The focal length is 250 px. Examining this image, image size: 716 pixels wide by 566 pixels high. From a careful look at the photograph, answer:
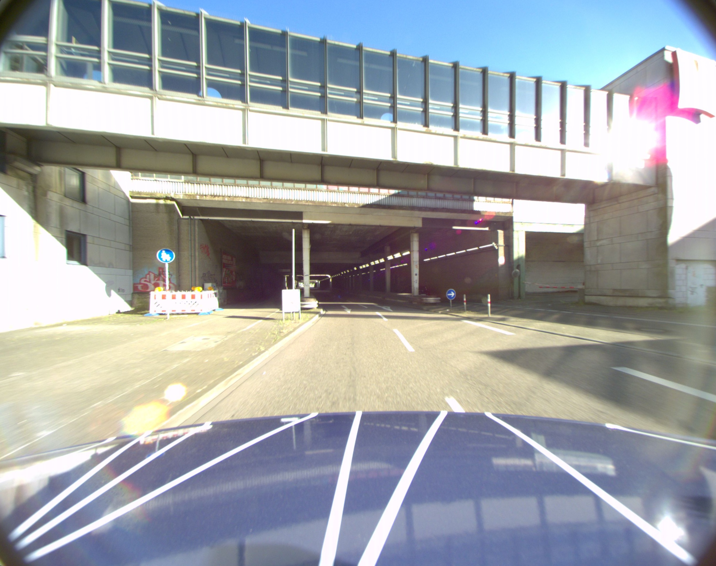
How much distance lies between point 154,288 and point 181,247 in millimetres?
2606

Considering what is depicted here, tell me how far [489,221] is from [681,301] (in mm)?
10293

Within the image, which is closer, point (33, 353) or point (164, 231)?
point (33, 353)

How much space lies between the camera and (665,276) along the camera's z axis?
1083cm

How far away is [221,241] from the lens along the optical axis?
18382mm

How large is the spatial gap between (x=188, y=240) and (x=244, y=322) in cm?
740

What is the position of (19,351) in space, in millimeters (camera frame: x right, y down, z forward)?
(-8081, 1555, 5974)

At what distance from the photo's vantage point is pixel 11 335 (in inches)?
307

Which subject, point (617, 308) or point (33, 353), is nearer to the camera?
point (33, 353)

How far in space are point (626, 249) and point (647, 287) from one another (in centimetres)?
195

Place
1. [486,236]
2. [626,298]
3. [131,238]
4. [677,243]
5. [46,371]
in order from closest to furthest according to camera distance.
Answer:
[46,371] → [677,243] → [626,298] → [131,238] → [486,236]

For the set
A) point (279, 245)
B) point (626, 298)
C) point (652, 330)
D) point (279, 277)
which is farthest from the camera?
point (279, 277)

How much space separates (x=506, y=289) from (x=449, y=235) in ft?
25.4

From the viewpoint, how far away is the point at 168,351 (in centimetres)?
590

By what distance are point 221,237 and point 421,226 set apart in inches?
566

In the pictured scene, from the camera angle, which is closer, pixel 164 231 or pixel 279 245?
pixel 164 231

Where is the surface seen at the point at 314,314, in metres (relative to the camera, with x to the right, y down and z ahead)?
(-2.25, 1.47, 12.72)

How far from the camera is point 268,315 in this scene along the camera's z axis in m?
12.7

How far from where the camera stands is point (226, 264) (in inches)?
755

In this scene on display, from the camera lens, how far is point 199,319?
11.3 meters

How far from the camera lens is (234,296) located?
831 inches

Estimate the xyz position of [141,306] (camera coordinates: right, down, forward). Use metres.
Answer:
(-11.59, 1.08, 13.37)

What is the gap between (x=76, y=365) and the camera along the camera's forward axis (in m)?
4.94
